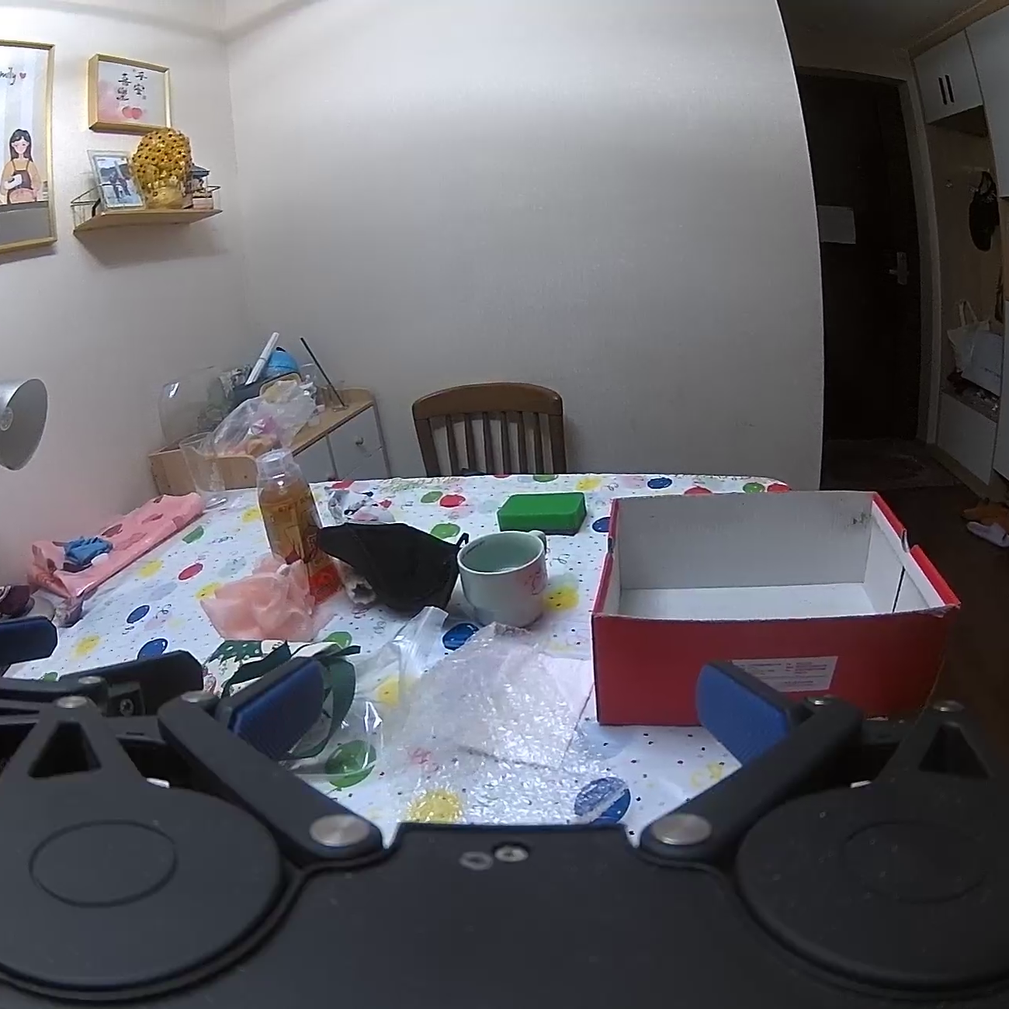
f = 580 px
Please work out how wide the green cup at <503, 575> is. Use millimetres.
Best guess: 81 millimetres.
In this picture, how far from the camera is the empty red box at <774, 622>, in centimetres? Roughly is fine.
34 centimetres.
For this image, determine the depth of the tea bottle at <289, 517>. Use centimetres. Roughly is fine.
60 centimetres or so.
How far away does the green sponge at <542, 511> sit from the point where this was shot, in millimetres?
Looks like 724 millimetres.
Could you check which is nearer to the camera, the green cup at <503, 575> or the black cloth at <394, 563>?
The green cup is in front.
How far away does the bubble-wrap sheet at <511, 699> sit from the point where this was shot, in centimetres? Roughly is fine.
Around 46 centimetres.
